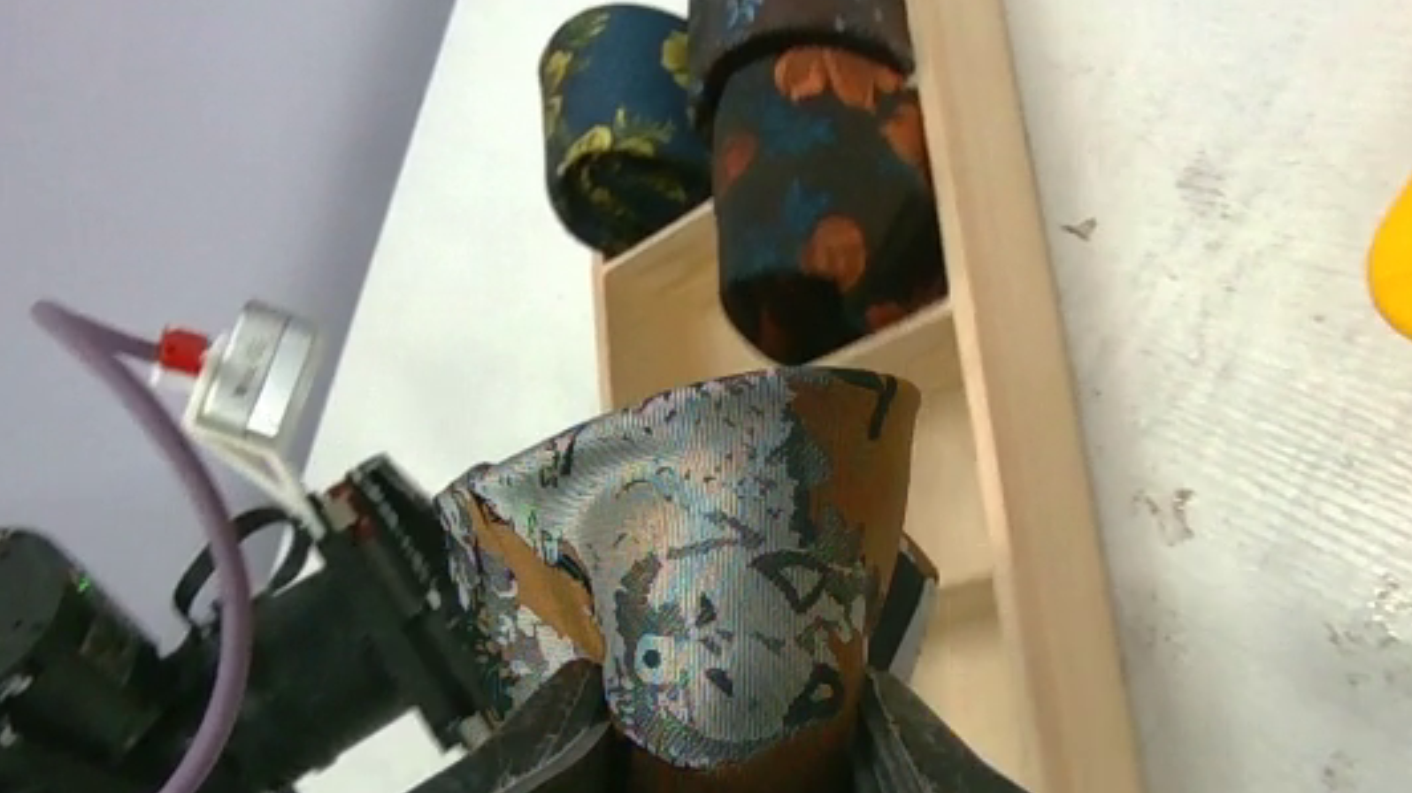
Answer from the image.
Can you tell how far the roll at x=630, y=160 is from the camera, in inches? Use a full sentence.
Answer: The z-distance from the camera to the roll at x=630, y=160 is 15.0 inches.
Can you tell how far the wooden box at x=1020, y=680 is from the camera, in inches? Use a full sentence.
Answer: The z-distance from the camera to the wooden box at x=1020, y=680 is 11.6 inches.
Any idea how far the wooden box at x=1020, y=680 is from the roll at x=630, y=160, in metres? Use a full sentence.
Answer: The real-world distance between the wooden box at x=1020, y=680 and the roll at x=630, y=160 is approximately 0.213 metres.
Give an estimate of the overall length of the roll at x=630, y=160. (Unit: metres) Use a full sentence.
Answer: At its longest, the roll at x=630, y=160 measures roughly 0.080 metres.
